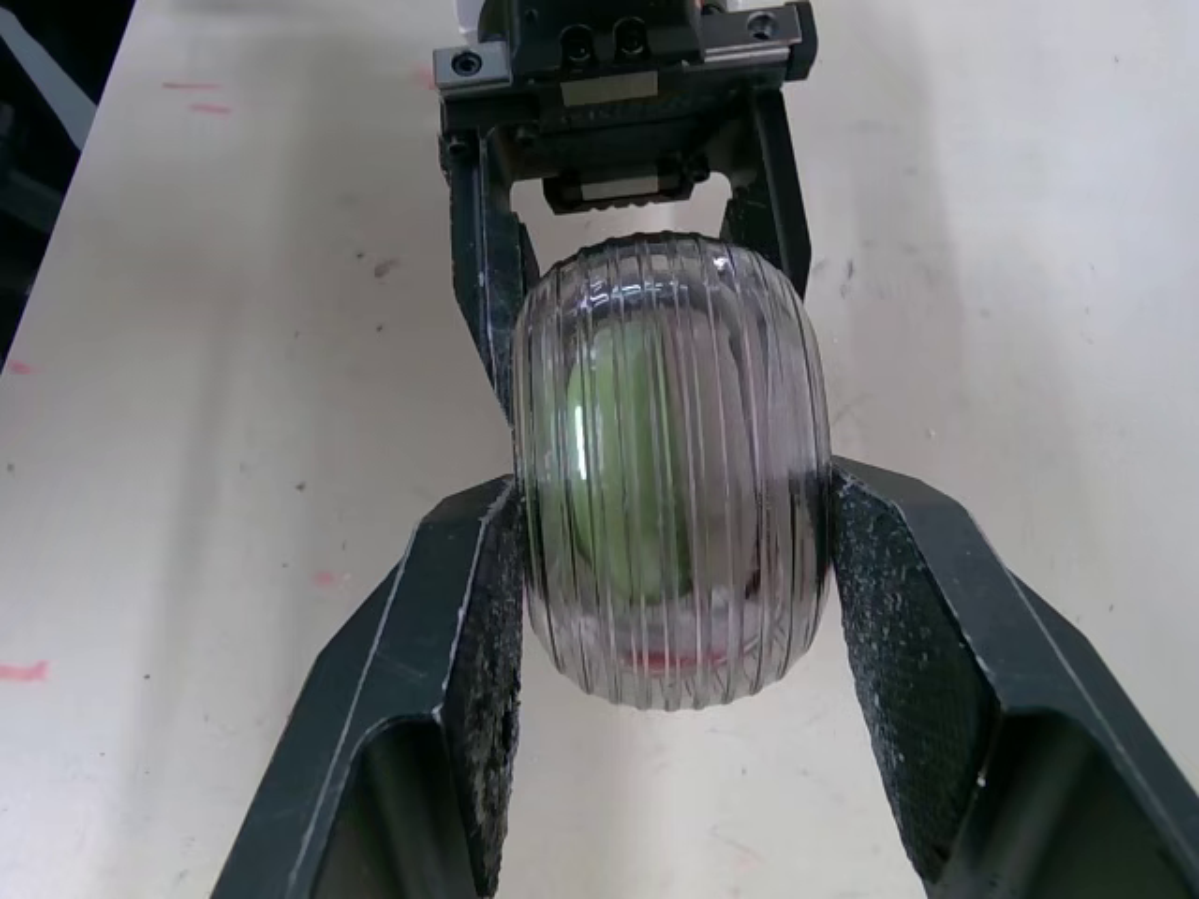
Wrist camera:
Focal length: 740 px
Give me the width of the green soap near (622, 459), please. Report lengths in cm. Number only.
1.5
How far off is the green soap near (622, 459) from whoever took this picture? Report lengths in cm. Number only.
9.2
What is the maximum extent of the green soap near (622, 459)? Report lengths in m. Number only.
0.035
